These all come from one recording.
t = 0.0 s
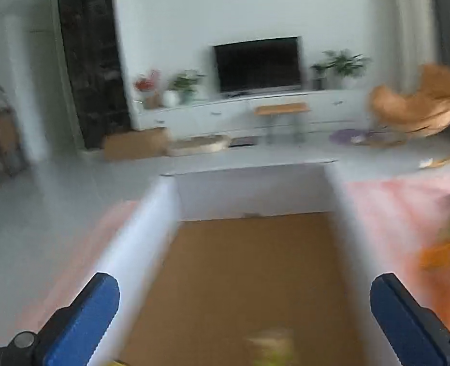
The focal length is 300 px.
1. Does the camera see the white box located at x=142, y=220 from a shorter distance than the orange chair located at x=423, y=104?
yes
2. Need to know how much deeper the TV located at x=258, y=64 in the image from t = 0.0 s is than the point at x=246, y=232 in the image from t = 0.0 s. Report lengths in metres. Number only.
2.25
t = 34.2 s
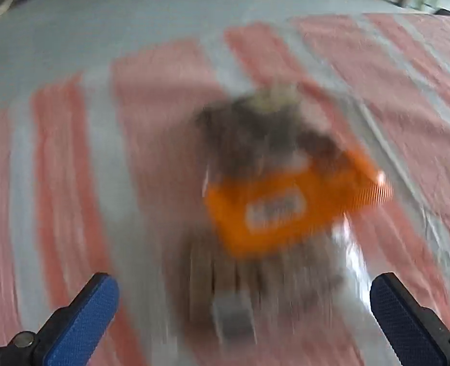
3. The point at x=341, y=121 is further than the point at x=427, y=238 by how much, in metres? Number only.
0.05
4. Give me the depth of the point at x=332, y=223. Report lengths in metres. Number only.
0.14
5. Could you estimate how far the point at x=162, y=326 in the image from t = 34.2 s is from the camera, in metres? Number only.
0.14
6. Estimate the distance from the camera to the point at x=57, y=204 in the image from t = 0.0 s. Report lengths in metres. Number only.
2.27
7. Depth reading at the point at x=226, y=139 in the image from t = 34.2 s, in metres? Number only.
0.17
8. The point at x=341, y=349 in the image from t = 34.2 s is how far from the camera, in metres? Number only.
0.14
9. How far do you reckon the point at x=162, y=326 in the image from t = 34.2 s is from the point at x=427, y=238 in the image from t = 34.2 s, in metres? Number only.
0.18
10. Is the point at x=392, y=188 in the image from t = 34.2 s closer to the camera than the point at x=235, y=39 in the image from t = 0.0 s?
yes
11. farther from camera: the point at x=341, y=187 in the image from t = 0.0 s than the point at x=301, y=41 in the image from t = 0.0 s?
no
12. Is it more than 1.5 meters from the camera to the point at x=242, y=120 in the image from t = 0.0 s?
yes
